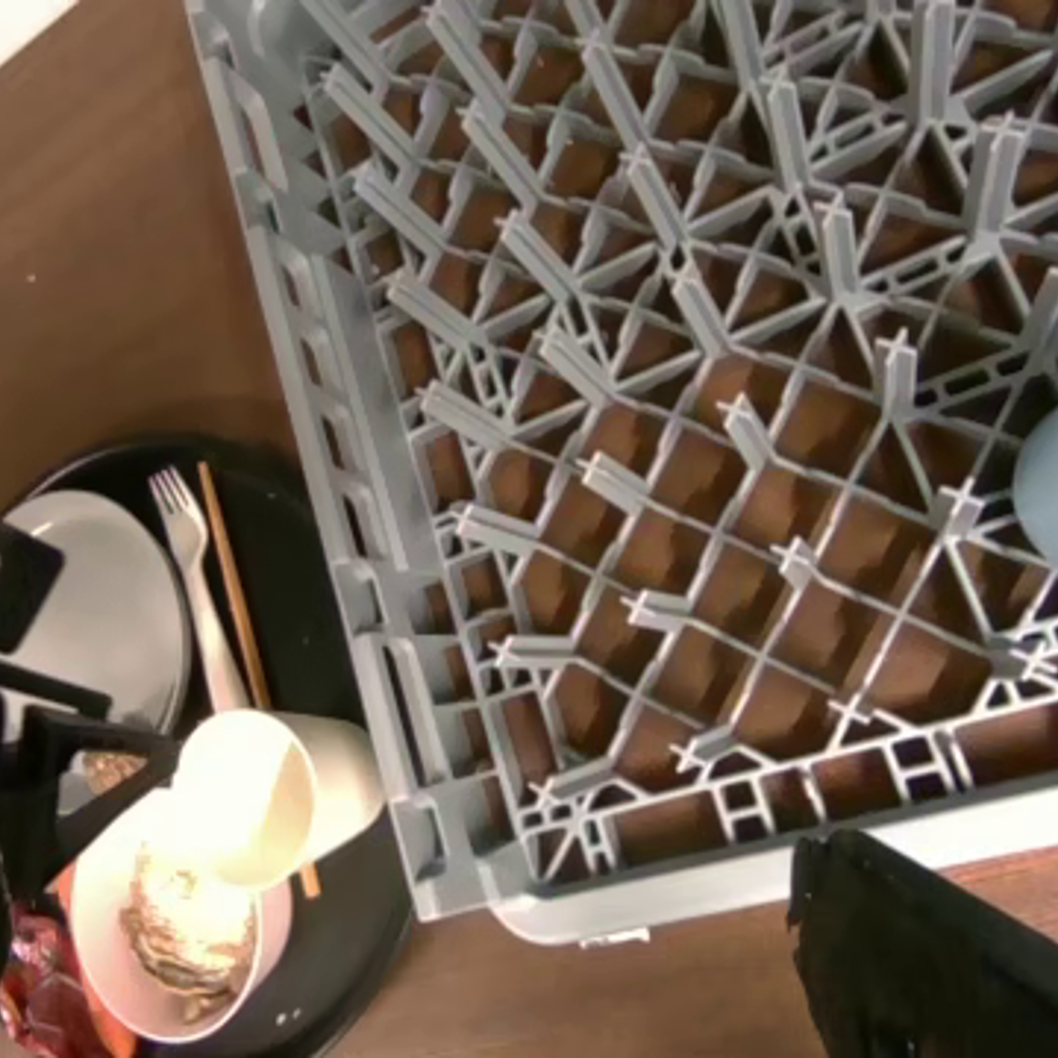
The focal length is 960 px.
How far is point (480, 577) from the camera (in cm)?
45.3
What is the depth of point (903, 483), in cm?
37.2
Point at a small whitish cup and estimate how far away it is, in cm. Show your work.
Pixel: (277, 768)
Edges: (277, 712), (277, 883)
Span in the image = 883 - 712 = 171 px
Physical span: about 7.1 cm
Distance = focal length * physical span / span in the image = 960 * 7.1 / 171 = 39.9 cm
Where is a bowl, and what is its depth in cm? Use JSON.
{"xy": [133, 997], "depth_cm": 49.1}
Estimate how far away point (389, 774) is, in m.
0.363
